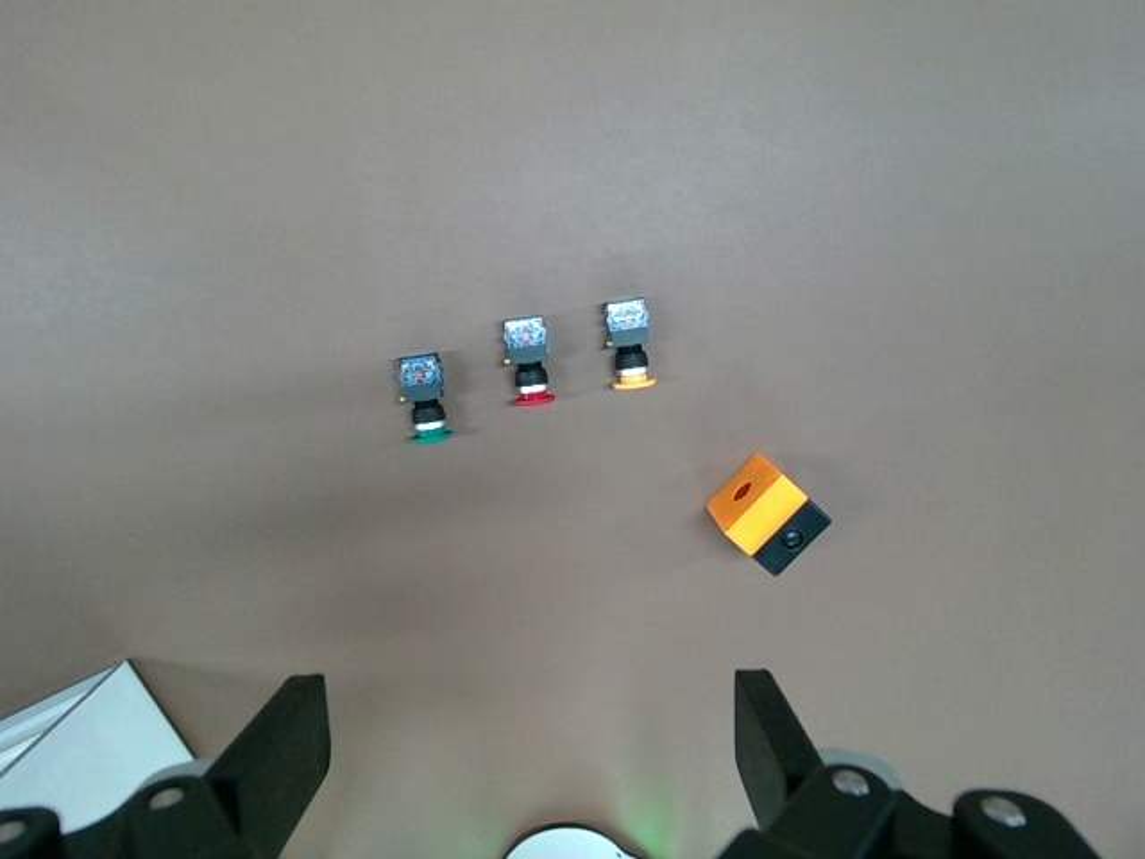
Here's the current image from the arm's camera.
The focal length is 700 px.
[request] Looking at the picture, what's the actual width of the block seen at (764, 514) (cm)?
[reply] 8.9 cm
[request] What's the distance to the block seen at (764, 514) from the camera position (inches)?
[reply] 23.3 in
